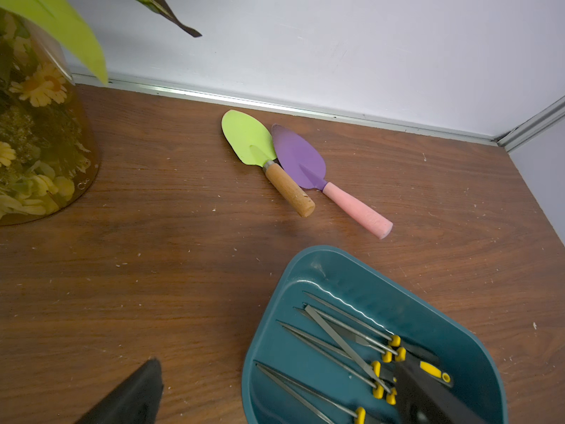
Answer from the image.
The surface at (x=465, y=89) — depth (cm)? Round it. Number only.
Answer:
47
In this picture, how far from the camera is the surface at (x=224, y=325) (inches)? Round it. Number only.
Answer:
9
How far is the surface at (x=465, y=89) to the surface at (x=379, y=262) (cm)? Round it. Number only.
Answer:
37
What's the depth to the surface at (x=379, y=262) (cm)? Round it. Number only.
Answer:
33
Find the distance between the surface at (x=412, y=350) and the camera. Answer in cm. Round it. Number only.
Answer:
26
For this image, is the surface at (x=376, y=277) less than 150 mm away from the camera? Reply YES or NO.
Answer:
NO
